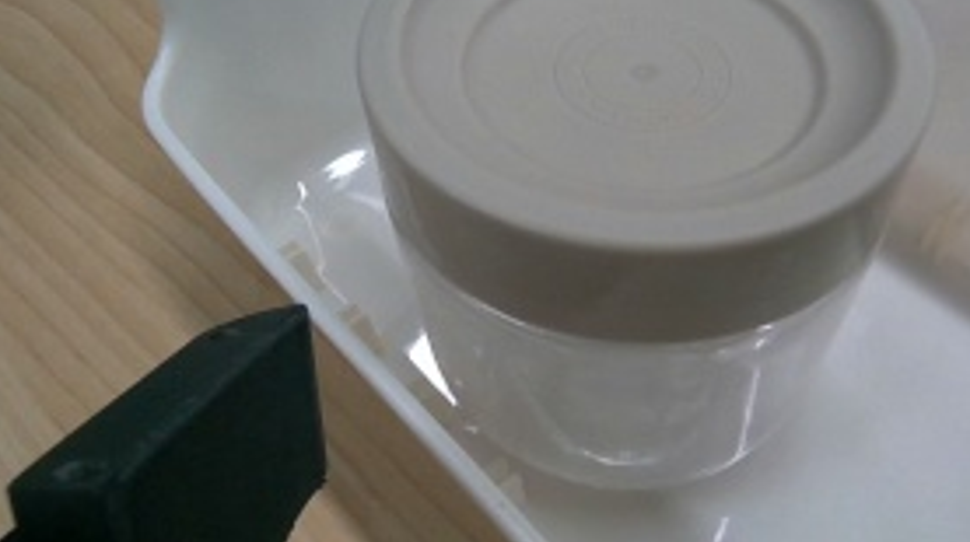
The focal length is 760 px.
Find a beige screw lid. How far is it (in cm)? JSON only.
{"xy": [642, 64], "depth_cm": 11.0}
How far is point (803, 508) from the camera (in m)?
0.157
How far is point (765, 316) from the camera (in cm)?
9.6
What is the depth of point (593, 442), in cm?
14.3
